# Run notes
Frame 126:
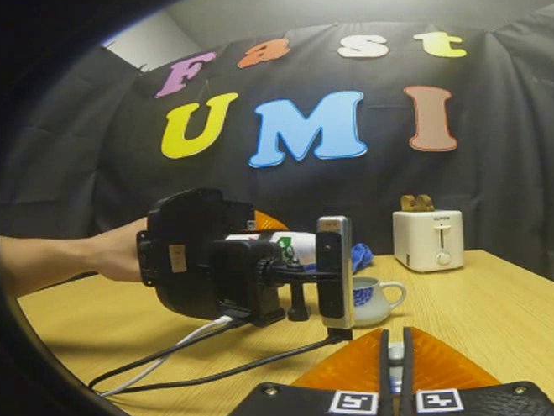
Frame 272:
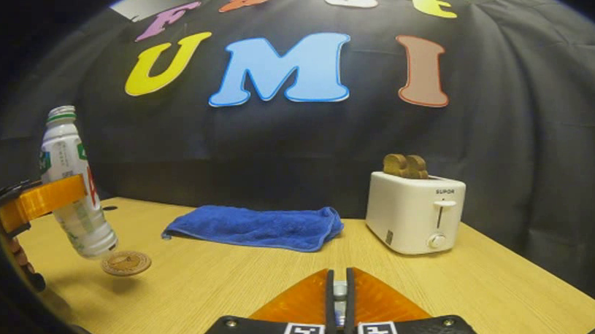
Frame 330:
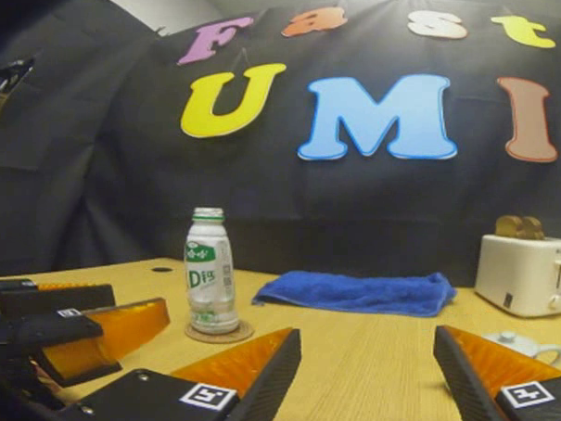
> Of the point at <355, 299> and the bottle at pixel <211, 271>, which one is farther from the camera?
the point at <355, 299>
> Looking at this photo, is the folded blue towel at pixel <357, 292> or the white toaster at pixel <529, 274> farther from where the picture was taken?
the folded blue towel
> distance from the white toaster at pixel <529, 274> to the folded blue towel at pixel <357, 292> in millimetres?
about 318 mm
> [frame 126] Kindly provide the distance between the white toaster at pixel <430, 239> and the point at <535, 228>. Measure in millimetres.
about 405 mm
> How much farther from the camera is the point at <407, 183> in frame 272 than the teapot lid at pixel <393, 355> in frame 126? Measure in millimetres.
263 mm
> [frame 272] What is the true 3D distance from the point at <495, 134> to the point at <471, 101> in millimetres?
about 137 mm
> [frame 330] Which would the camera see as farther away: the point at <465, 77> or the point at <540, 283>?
the point at <465, 77>
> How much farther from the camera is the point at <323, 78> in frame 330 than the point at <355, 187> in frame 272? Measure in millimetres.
150 mm
